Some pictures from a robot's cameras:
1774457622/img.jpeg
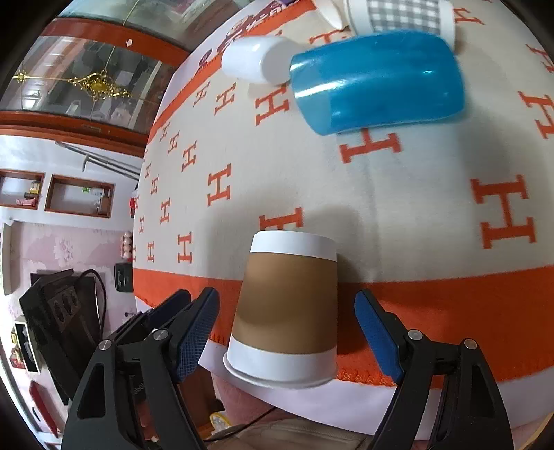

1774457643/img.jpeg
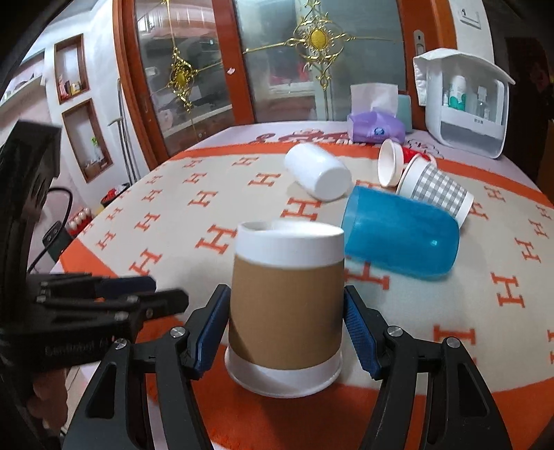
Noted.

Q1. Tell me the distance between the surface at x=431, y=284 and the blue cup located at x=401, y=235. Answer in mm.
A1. 64 mm

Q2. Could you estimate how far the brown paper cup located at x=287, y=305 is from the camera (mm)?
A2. 86 mm

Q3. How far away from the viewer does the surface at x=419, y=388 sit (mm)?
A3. 100 mm

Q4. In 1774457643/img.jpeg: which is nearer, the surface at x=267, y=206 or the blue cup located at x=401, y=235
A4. The blue cup located at x=401, y=235

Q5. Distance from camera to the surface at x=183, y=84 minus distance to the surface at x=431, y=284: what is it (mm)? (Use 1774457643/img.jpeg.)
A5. 612 mm

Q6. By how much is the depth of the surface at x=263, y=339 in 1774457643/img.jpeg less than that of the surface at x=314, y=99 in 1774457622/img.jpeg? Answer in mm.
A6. 20 mm

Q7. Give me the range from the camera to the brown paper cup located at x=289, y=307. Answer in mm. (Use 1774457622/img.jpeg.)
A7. 104 mm

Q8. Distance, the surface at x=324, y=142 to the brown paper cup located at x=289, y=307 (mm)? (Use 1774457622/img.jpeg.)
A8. 131 mm

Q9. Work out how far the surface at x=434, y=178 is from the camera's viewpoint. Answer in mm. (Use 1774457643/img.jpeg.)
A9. 187 mm

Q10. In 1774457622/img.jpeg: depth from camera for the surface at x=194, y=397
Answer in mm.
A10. 1423 mm

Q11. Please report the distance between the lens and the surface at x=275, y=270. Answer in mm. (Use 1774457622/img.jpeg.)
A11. 110 mm

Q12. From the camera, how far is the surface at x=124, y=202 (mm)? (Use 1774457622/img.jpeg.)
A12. 1296 mm

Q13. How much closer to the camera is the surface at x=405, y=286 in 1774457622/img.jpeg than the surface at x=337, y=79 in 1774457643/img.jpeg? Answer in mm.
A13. 482 mm

